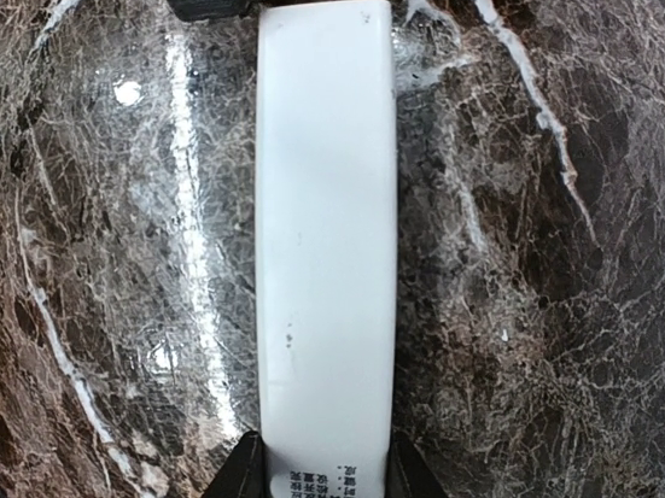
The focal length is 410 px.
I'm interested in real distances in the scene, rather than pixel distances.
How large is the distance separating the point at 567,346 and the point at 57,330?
0.16 m

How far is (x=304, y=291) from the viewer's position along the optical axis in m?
0.08

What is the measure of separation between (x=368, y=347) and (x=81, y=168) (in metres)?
0.10

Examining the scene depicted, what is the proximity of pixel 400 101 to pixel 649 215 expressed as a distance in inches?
3.31

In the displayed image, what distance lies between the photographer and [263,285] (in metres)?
0.08

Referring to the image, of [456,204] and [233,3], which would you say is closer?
[233,3]

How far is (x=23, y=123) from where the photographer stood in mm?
113

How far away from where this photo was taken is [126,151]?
0.362ft

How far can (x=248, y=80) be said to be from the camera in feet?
0.35

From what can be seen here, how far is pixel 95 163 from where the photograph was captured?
0.11m

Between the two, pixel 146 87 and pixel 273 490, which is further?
pixel 146 87

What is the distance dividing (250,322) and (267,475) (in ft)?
0.14

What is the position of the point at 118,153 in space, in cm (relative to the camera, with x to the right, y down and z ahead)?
(-6.4, -2.8, 11.1)

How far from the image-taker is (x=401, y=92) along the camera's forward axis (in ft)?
0.34

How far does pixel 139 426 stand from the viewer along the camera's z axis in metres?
0.12

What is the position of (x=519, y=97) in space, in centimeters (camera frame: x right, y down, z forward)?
(5.2, -4.2, 10.1)

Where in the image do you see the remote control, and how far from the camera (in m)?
(327, 216), 0.080 m

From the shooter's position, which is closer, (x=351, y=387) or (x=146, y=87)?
(x=351, y=387)
